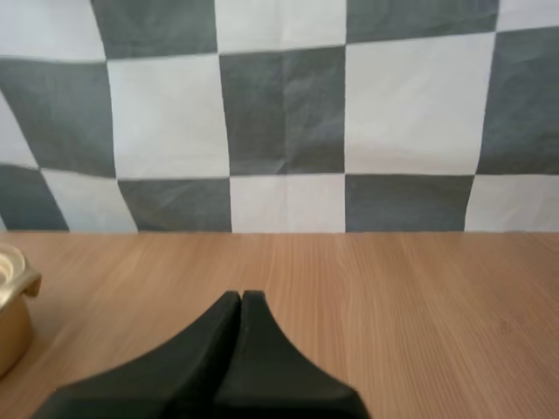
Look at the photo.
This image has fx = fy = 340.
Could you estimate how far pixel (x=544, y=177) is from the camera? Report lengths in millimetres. 404 mm
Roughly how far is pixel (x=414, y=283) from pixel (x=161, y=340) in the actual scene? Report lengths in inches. 10.3 in
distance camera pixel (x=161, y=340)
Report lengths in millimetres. 307 mm
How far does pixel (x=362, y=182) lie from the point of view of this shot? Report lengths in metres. 0.446 m
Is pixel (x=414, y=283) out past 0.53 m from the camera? No
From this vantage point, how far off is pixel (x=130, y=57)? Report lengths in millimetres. 435 mm
